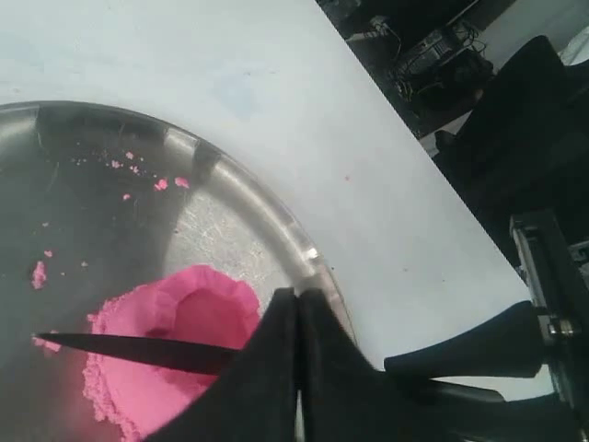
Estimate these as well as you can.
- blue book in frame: No.
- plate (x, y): (238,189)
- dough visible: Yes.
